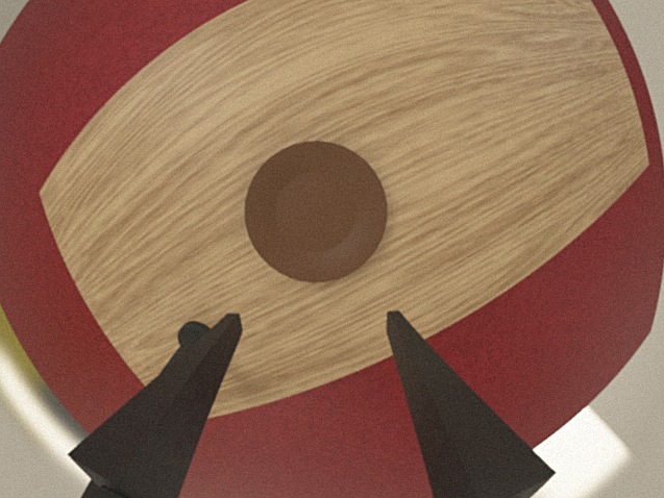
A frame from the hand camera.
Of point (456, 325) and the plate at pixel (316, 212), the one nearer the lens is the plate at pixel (316, 212).
Measured point to point, the plate at pixel (316, 212) and point (191, 222) are 9.0 in apart.
The estimated depth of point (191, 222) from the camera is 16.7 in.
In this photo, of point (391, 228) and point (564, 327), the more distant one is point (564, 327).
